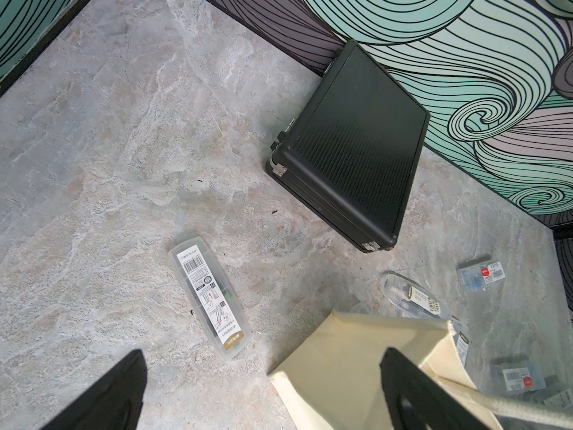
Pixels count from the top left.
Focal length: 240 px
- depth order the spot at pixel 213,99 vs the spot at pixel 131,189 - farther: The spot at pixel 213,99.
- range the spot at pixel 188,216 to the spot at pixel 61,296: 14.6 cm.
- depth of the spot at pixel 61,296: 21.4 cm.
